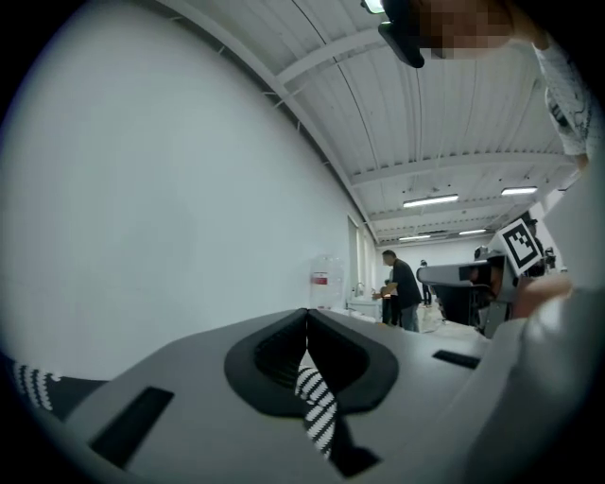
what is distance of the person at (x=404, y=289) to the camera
The depth of the person at (x=404, y=289) is 1.759 metres.
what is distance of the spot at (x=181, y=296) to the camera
The depth of the spot at (x=181, y=296) is 0.439 metres.
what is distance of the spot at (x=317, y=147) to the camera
The depth of the spot at (x=317, y=147) is 1.744 metres.
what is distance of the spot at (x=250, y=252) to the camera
The depth of the spot at (x=250, y=252) is 0.765 metres.
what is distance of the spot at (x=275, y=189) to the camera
The depth of the spot at (x=275, y=189) is 1.001 metres.
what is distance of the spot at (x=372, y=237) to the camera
The depth of the spot at (x=372, y=237) is 4.648 metres.
